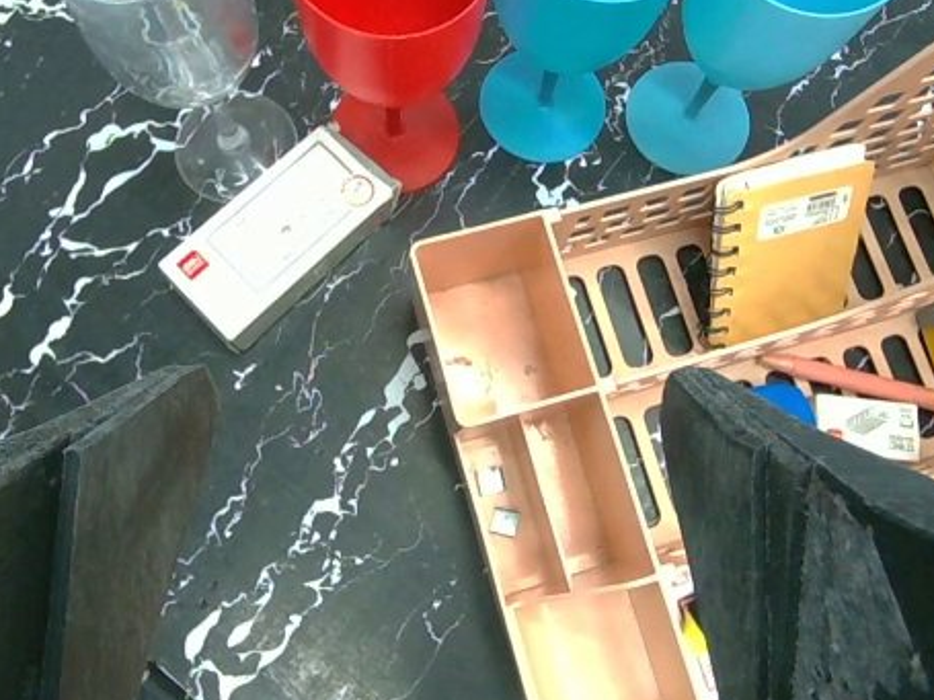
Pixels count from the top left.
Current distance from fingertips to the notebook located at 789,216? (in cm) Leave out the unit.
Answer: 29.2
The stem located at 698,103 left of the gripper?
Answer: No
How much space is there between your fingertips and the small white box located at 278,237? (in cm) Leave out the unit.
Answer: 27.7
